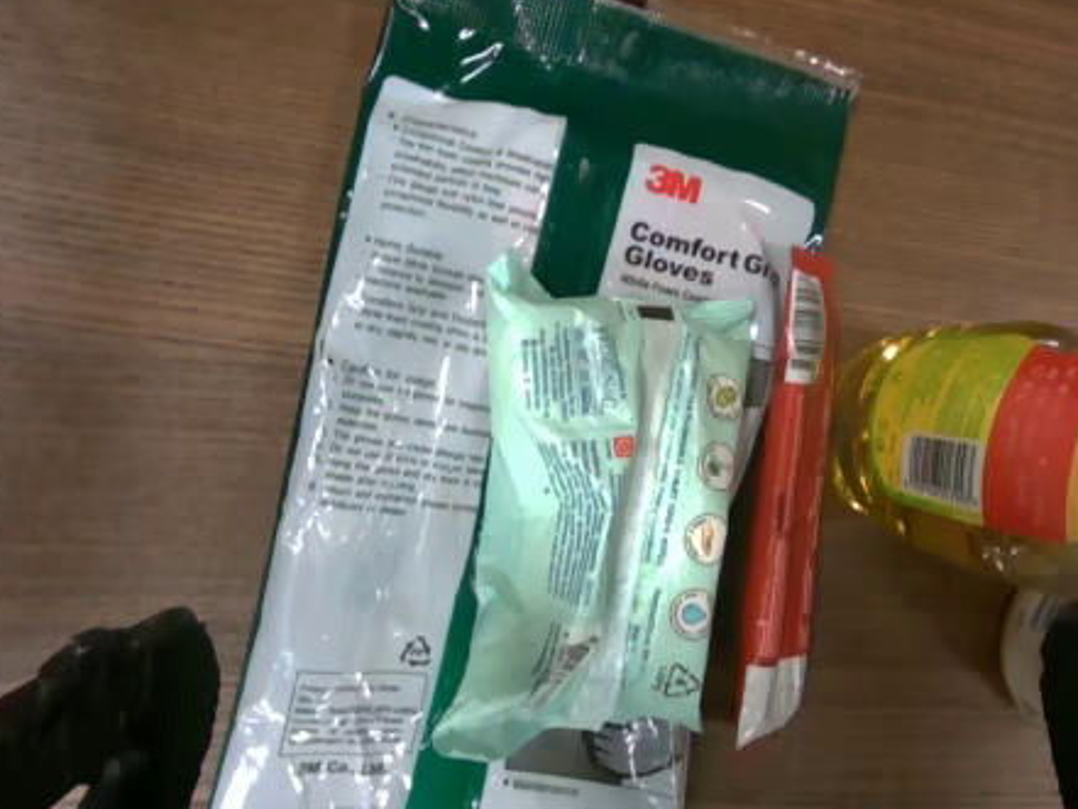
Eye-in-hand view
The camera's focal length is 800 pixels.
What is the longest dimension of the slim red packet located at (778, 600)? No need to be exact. 14 centimetres
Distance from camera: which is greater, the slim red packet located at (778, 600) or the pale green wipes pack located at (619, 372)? The slim red packet
